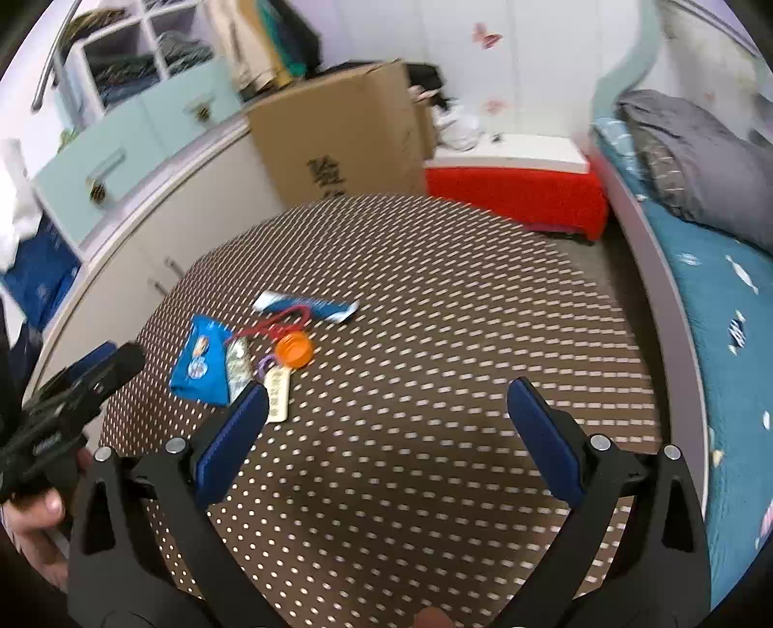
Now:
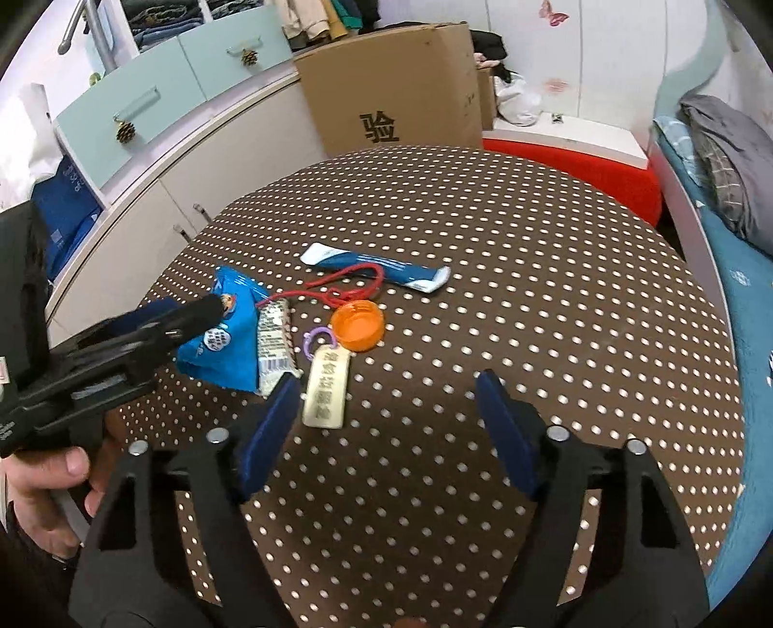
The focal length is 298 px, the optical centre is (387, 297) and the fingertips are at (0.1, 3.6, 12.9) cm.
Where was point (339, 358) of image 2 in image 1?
[283, 374]
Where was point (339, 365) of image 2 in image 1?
[283, 379]
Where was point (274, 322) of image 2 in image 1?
[238, 354]
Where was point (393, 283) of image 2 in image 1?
[317, 318]
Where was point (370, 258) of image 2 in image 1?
[303, 300]
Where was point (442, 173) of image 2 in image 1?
[373, 220]
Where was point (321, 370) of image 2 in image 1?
[270, 384]
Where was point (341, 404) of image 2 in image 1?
[285, 405]
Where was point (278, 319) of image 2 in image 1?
[240, 352]
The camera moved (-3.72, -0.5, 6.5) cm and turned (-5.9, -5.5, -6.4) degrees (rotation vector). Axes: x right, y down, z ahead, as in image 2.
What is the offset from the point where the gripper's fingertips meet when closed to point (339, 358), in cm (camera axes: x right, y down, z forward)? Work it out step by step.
Same point in image 1: (283, 374)
Lens distortion: too large to triangulate
Depth ≈ 16.1 cm
Right of the camera = (x − centre x) × depth ÷ focal length = (339 − 387) × 16.1 ÷ 298 = -2.6 cm
Down from the camera = (y − centre y) × depth ÷ focal length = (358 − 297) × 16.1 ÷ 298 = 3.3 cm
Offset = (right, down, depth) − fingertips = (-2.6, 3.3, 16.1) − (0.1, 3.6, 12.9) = (-2.7, -0.3, 3.2) cm
Is that point where the fingertips would close? no
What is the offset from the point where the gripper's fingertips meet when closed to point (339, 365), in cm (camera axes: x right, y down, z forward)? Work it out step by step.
Same point in image 1: (283, 379)
Lens distortion: too large to triangulate
Depth ≈ 15.6 cm
Right of the camera = (x − centre x) × depth ÷ focal length = (339 − 387) × 15.6 ÷ 298 = -2.5 cm
Down from the camera = (y − centre y) × depth ÷ focal length = (365 − 297) × 15.6 ÷ 298 = 3.6 cm
Offset = (right, down, depth) − fingertips = (-2.5, 3.6, 15.6) − (0.1, 3.6, 12.9) = (-2.6, 0.0, 2.7) cm
Is that point where the fingertips would close? no
